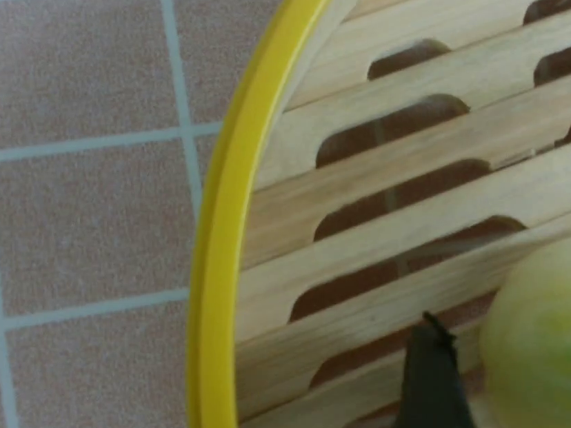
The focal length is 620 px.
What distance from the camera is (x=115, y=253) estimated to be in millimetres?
154

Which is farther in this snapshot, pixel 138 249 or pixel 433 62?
pixel 138 249

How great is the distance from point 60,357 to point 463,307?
0.305 feet

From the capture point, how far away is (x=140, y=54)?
0.160 meters

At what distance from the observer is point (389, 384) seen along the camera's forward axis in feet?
0.395

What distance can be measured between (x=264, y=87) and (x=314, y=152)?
0.090 feet

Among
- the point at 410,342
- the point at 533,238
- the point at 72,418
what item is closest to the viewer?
the point at 410,342

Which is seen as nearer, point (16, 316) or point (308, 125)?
point (308, 125)

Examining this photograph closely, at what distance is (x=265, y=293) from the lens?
118 mm

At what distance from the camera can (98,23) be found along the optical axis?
16.1 centimetres

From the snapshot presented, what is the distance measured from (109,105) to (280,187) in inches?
2.42

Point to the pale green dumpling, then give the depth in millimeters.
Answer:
(561, 347), 116 millimeters

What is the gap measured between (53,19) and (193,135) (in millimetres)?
45

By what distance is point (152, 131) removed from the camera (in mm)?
158

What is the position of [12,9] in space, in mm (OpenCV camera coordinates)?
(-67, -51, 160)

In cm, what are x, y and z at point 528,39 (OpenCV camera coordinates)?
(5.3, -3.8, 13.4)

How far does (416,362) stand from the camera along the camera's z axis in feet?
0.314

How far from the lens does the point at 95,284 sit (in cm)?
15.2
